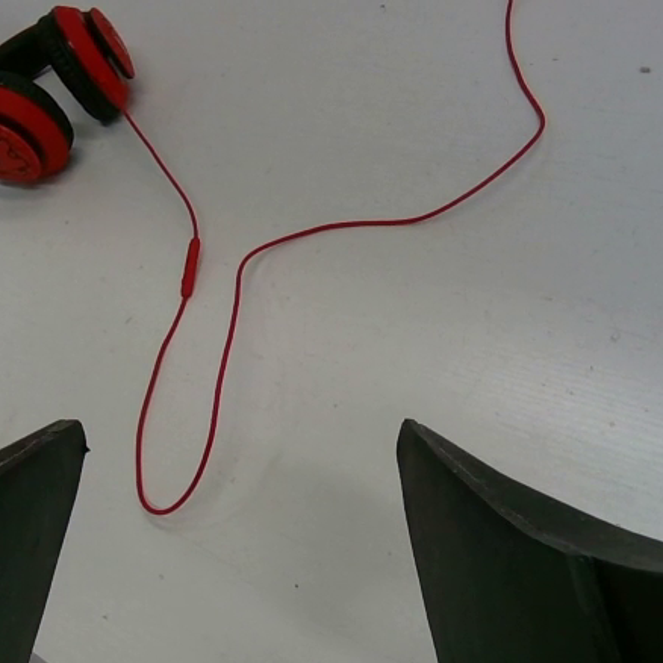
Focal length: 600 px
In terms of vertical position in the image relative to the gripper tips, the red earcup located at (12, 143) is further up.
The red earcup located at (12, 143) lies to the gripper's left.
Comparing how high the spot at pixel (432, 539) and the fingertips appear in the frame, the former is lower.
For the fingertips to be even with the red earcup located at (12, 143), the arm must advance 13.5 in.
